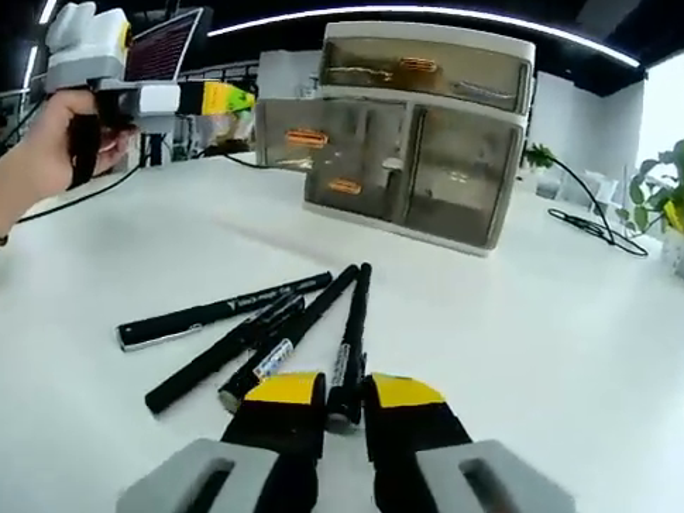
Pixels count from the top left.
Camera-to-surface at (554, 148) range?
378.1 cm

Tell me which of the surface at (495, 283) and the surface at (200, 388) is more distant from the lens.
the surface at (495, 283)

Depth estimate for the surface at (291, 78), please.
501.0 cm

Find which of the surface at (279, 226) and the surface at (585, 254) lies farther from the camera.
the surface at (585, 254)

